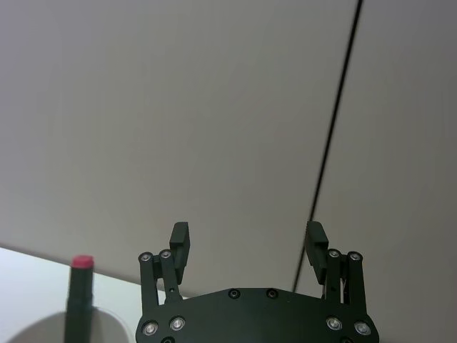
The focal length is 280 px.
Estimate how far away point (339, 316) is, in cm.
11.1
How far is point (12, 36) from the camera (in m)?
0.283
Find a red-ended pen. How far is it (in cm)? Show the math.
Pixel: (78, 317)
Edges: (68, 298), (91, 300)
Size in pixels = √((91 − 68)² + (300 − 298)²) = 23 px
True size ≈ 1.6 cm
Distance = focal length × true size / size in pixels = 280 × 1.6 / 23 = 19.5 cm
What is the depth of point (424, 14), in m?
0.200
